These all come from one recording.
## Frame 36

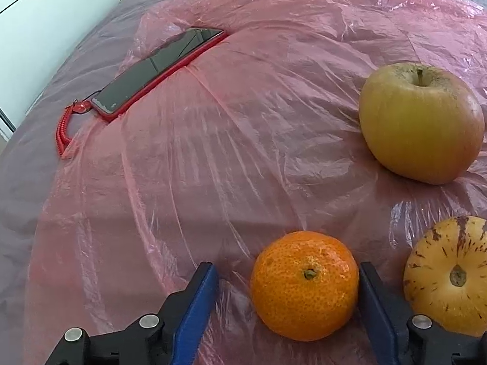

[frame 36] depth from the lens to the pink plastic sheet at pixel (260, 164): ~5.6 inches.
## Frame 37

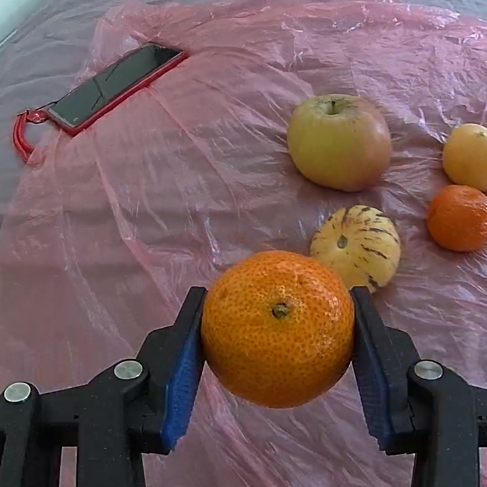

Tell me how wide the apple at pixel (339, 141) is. ~2.8 inches.
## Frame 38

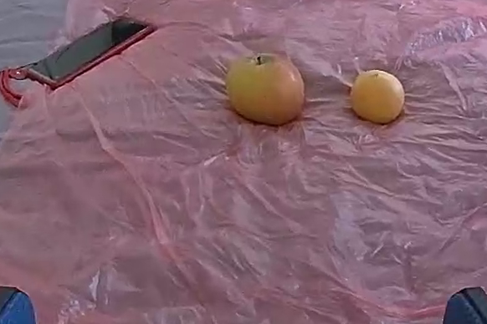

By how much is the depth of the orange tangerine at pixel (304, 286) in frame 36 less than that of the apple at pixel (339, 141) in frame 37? 6.0 inches.
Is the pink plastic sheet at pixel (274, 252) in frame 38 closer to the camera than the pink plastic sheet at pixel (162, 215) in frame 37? No.
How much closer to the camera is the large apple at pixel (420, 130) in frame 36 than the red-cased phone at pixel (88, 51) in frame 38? 20.0 inches.
